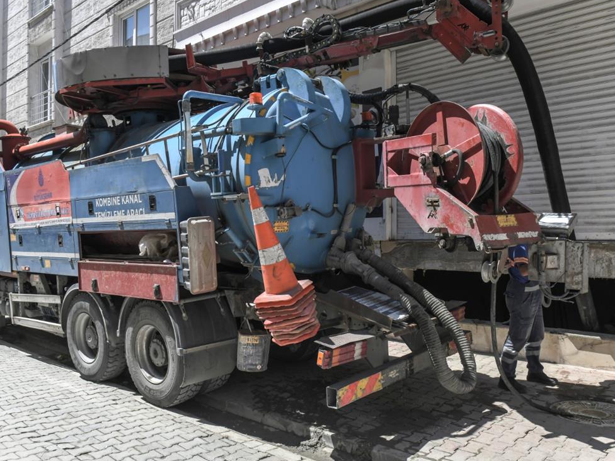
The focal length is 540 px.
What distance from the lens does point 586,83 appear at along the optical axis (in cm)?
674

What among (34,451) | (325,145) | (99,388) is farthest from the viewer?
(99,388)

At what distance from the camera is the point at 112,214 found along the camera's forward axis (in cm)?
562

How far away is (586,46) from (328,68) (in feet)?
10.6

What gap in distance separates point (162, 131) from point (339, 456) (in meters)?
3.98

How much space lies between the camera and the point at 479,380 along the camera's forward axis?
5.80 meters

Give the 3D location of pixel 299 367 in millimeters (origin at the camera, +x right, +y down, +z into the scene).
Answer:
(-95, 1628, 6418)

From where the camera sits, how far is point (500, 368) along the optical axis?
505 centimetres

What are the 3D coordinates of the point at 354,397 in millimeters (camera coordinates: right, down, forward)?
(361, 1289, 4166)

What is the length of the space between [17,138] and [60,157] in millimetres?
1357

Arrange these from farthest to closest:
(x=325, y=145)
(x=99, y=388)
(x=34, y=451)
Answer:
(x=99, y=388), (x=325, y=145), (x=34, y=451)

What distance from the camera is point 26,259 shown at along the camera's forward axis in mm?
7357

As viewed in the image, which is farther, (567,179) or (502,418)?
(567,179)

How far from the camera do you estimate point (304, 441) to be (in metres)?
4.56

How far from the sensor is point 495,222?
426 centimetres

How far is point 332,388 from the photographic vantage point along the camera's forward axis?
160 inches

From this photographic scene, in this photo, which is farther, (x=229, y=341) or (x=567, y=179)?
(x=567, y=179)

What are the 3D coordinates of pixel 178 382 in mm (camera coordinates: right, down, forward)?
(-1200, 1416, 5014)

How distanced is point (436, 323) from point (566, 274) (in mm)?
1286

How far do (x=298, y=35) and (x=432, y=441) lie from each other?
453 centimetres

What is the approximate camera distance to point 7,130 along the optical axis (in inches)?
348

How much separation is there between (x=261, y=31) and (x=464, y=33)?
484 centimetres

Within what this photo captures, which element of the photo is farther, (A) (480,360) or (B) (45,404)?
(A) (480,360)
